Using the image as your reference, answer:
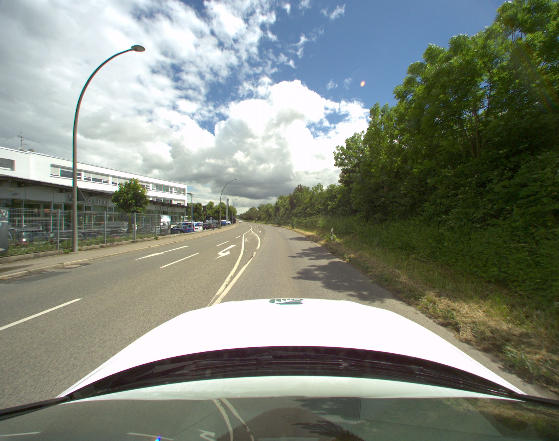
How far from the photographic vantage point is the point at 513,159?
5.36 meters

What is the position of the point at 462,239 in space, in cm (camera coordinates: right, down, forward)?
(455, 51, 530)

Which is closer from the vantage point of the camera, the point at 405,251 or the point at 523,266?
the point at 523,266

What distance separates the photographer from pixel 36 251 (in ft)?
29.7

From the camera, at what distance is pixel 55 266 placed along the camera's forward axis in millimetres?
7522

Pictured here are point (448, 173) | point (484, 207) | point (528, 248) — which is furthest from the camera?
point (448, 173)

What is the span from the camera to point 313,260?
8.04 metres

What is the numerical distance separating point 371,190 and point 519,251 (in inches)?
307

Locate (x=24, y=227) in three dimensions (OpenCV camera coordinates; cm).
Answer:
(-1049, 32, 845)

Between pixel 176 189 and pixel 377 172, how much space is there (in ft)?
172

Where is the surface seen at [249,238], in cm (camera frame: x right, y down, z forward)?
(-291, 165, 1794)

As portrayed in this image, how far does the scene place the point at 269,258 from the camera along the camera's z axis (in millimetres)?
8494

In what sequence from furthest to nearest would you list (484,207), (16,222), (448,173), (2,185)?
(2,185) > (16,222) > (448,173) > (484,207)

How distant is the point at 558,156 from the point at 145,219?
20.1m

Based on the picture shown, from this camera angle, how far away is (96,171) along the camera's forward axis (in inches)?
1418

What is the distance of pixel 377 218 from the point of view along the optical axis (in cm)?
1089

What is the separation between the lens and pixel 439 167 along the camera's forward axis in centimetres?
713

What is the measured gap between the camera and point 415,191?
8.33 m

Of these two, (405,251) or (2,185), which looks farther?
(2,185)

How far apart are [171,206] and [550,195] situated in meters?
51.7

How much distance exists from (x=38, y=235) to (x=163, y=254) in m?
4.89

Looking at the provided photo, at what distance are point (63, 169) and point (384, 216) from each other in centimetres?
4498

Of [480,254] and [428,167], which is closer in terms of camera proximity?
[480,254]
